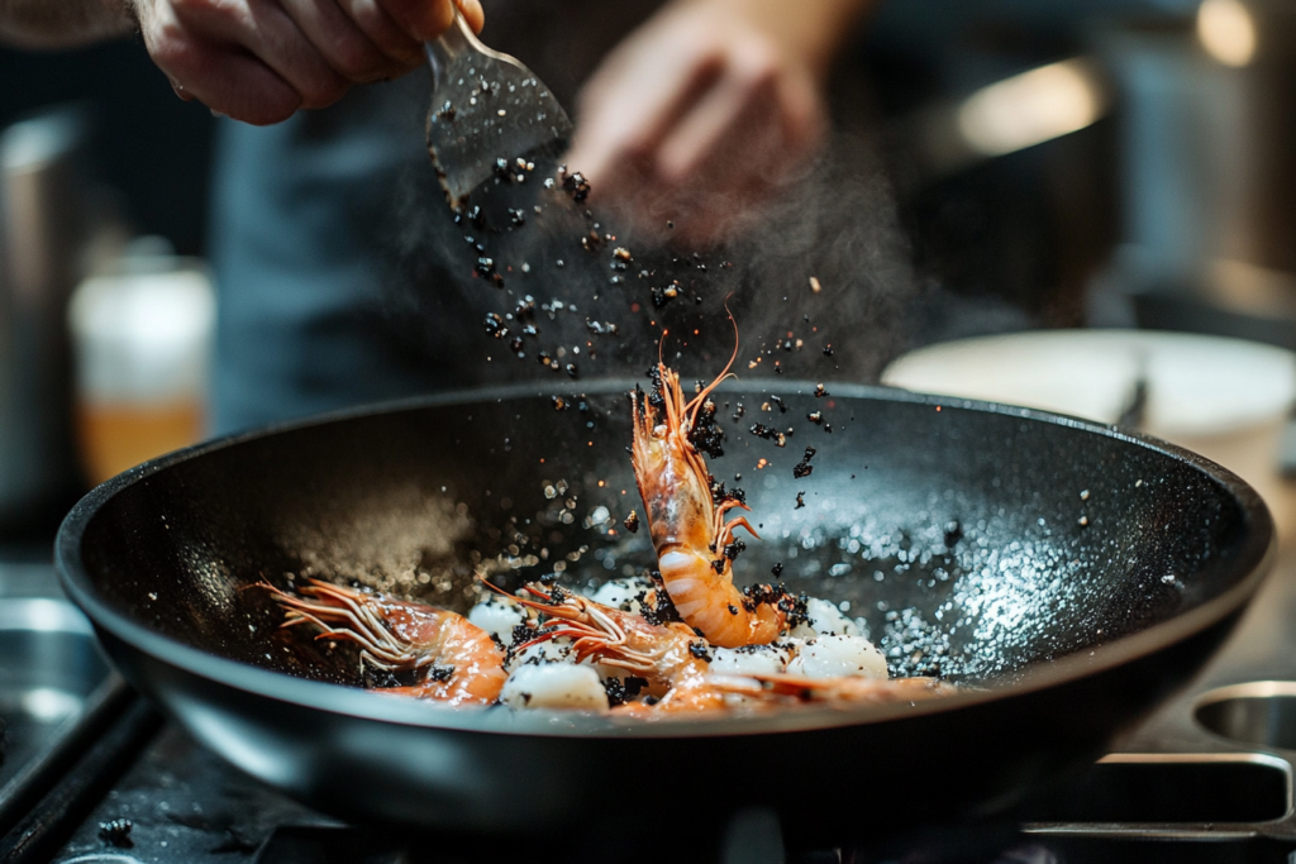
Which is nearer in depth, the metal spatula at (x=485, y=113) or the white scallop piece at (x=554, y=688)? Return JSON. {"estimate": "white scallop piece"}
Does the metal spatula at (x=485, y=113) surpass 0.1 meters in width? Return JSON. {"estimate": false}
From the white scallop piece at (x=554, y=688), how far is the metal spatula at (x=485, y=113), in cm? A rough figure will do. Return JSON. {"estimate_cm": 17}
